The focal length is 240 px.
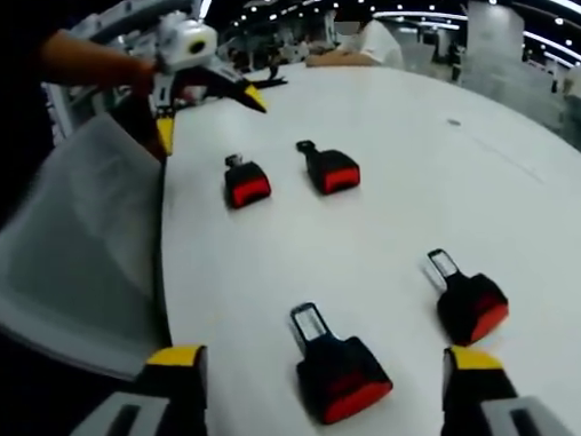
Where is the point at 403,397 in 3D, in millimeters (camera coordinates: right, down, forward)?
(74, 120, 116)

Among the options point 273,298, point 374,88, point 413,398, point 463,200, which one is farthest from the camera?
point 374,88

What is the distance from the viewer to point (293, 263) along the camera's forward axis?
0.219 metres

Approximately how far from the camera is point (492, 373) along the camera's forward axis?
0.176 ft

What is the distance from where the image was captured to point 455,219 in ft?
0.746

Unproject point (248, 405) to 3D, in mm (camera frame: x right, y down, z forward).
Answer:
(-33, 130, 130)

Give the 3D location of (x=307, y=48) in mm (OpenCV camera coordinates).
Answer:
(231, -3342, 3869)

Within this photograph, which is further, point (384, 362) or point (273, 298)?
point (273, 298)

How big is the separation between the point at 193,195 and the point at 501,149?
59.5 cm

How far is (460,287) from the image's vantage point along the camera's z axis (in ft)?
0.460

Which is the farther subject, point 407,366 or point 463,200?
point 463,200

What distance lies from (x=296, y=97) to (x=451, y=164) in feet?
1.687

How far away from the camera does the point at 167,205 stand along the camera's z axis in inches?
13.16

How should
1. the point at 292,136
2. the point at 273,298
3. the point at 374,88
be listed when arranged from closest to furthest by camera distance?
the point at 273,298 → the point at 292,136 → the point at 374,88

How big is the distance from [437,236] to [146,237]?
36.0 centimetres

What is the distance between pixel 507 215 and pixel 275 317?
0.307m

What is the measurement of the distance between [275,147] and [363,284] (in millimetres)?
298

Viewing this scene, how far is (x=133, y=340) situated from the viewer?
6.16 inches

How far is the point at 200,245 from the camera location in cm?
25.7

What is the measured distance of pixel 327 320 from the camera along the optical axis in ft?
0.563

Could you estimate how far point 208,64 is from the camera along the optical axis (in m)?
0.288

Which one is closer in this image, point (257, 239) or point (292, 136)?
point (257, 239)

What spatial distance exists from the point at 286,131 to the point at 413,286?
385 millimetres
